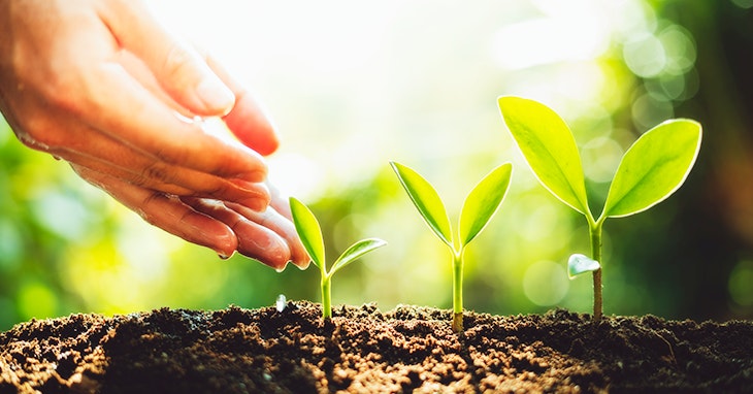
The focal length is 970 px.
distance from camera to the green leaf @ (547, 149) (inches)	15.0
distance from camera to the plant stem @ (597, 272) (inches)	15.2
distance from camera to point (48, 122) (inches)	13.5
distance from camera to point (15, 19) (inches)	13.5
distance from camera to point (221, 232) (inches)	16.4
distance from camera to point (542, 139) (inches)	15.0
